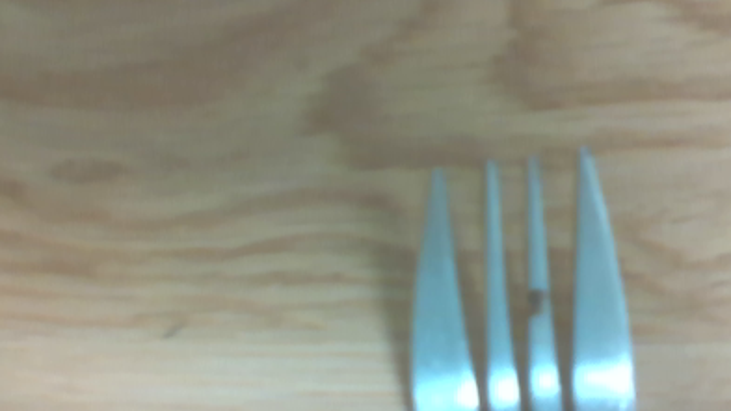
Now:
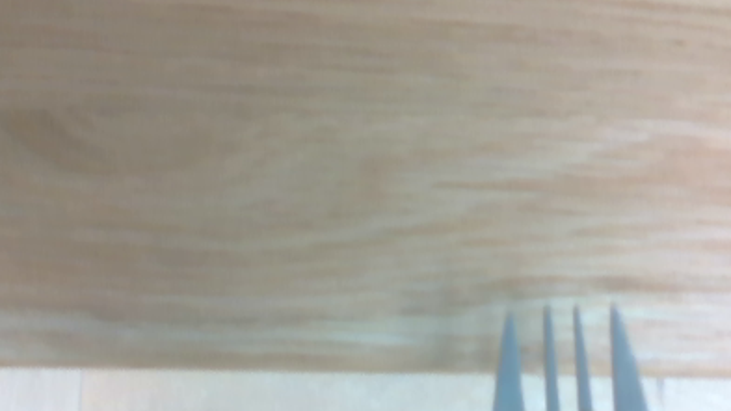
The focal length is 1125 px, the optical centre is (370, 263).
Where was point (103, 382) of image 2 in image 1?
out of view
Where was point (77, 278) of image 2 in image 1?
out of view
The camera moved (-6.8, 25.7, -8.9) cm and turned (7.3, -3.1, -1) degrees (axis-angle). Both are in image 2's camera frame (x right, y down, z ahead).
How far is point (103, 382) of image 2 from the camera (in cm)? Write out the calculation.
Match in image 1: out of view, so can't triangulate
Depth ≈ 40.2 cm
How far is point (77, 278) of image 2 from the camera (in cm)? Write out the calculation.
Match in image 1: out of view, so can't triangulate
Depth ≈ 21.1 cm
